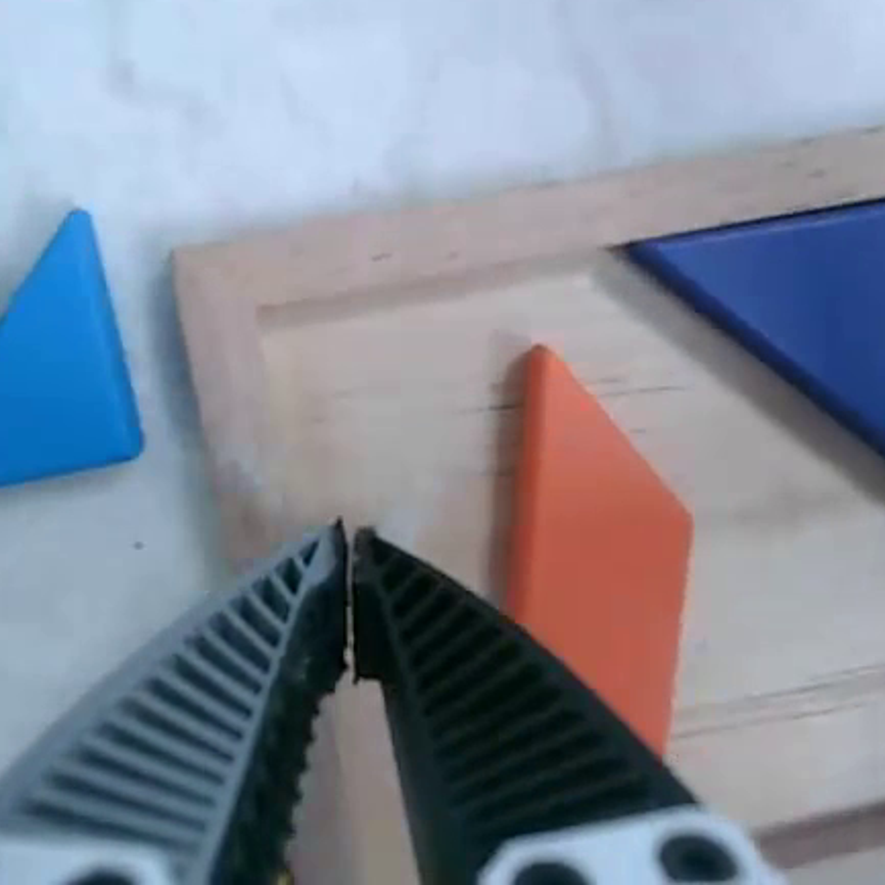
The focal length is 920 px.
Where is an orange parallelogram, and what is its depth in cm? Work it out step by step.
Location: (597, 540)
Edges: (512, 540), (687, 556)
Size in the image = √((687 - 512)² + (556 - 540)²) = 176 px
Real size ≈ 2.7 cm
Distance = focal length · real size / size in the image = 920 · 2.7 / 176 = 14.1 cm
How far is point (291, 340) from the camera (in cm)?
13.4
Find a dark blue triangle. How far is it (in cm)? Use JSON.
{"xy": [851, 325], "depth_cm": 13.6}
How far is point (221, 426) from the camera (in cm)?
13.3
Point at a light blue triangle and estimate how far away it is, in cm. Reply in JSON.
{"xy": [33, 385], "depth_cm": 12.3}
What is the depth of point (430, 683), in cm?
9.3
